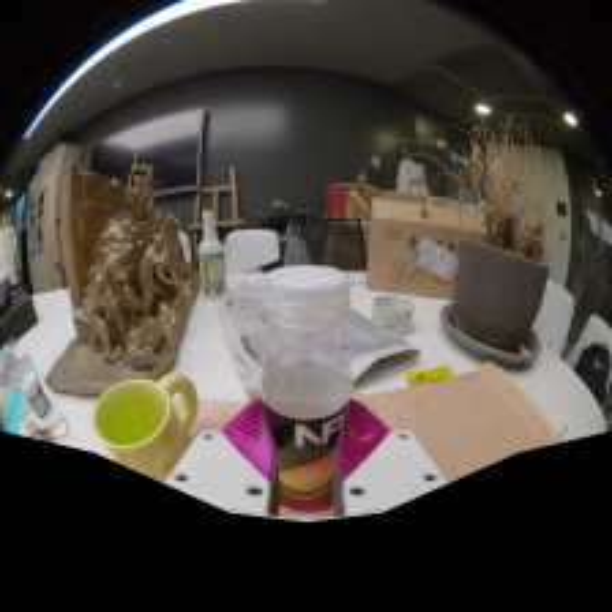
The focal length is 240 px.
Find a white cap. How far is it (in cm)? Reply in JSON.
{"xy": [296, 296], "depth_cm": 8.5}
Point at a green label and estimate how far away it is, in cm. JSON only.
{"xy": [214, 280], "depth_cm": 56.7}
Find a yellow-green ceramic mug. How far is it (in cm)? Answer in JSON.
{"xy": [137, 422], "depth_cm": 16.0}
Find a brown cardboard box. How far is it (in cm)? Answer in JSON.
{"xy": [397, 228], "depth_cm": 60.2}
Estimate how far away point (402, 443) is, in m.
0.085
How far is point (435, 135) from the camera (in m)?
2.170
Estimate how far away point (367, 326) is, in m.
0.436
